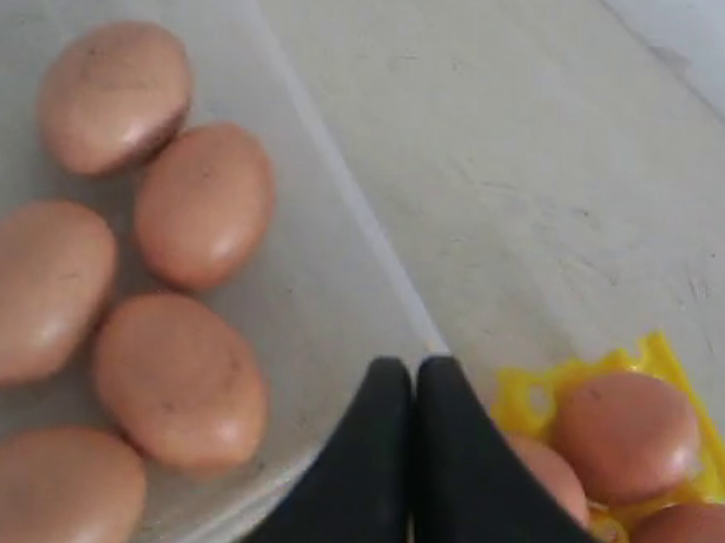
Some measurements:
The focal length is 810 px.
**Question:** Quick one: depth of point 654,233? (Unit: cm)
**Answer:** 38.4 cm

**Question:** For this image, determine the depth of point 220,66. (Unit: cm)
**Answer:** 32.9 cm

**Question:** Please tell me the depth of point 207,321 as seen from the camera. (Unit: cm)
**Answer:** 25.7 cm

